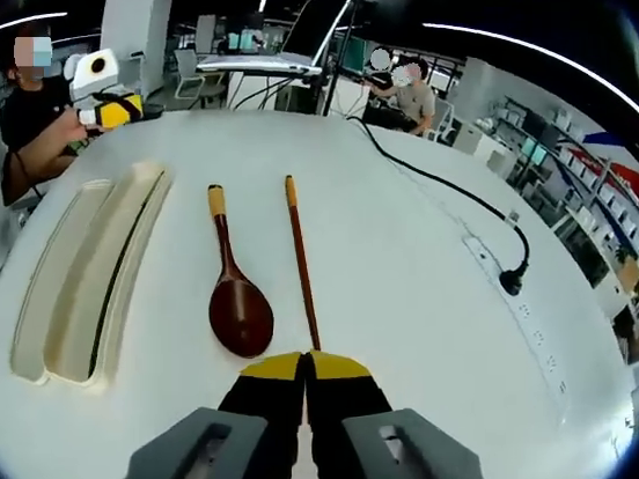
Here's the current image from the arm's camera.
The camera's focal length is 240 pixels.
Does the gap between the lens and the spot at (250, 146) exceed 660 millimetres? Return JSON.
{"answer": false}
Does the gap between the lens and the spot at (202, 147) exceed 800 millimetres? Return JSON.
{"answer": false}
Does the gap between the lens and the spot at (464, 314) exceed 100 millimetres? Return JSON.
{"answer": true}
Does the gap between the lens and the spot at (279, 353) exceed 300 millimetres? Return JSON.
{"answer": false}
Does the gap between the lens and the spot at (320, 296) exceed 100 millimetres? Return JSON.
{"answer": true}
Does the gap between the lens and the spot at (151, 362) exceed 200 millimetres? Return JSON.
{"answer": false}
